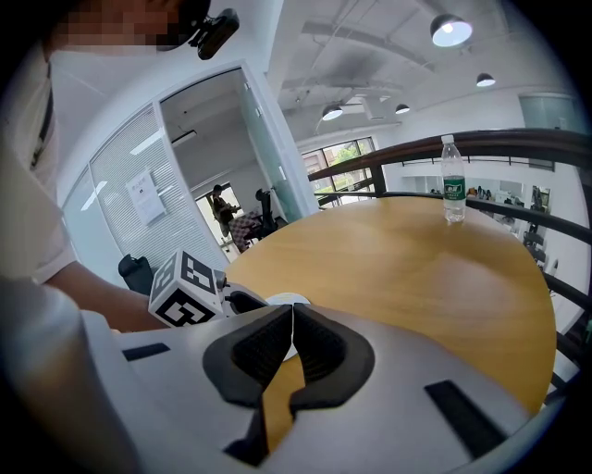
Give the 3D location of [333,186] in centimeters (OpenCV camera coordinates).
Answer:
(138.0, -176.6, 483.2)

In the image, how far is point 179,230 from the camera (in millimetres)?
1089

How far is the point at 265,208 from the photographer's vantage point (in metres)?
2.218

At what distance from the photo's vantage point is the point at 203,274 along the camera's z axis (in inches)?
6.20

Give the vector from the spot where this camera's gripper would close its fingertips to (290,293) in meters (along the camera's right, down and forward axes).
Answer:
(-0.003, 0.080, 0.200)

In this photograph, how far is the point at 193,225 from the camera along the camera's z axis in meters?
1.123

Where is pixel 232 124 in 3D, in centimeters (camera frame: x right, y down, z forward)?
(-171.2, -301.8, 304.0)

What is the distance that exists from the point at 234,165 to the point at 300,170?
3.086 m

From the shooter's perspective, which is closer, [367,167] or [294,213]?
[367,167]

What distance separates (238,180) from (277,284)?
395.1 cm

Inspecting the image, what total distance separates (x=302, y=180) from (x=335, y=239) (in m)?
0.958

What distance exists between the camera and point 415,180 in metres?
4.153

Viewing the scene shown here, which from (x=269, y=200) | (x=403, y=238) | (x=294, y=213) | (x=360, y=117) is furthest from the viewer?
(x=360, y=117)

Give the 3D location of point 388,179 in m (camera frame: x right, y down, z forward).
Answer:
(3.916, -2.371, 5.060)

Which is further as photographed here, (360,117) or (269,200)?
(360,117)

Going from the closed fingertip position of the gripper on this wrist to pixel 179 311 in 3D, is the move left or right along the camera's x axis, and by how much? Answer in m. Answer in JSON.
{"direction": "left", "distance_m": 0.117}

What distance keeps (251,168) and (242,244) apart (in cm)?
218.6

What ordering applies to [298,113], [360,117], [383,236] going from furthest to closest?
[360,117]
[298,113]
[383,236]

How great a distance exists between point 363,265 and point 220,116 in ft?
13.587

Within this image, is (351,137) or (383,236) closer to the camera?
(383,236)

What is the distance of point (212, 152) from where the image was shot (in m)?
3.120

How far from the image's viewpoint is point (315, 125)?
3696 millimetres

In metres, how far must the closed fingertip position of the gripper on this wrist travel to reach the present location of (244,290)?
0.170

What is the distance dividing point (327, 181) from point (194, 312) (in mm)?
5126

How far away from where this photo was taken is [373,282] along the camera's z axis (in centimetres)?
24.7

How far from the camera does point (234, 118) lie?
111.38 inches

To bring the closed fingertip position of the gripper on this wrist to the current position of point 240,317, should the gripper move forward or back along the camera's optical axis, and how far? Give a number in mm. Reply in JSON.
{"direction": "back", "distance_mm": 26}
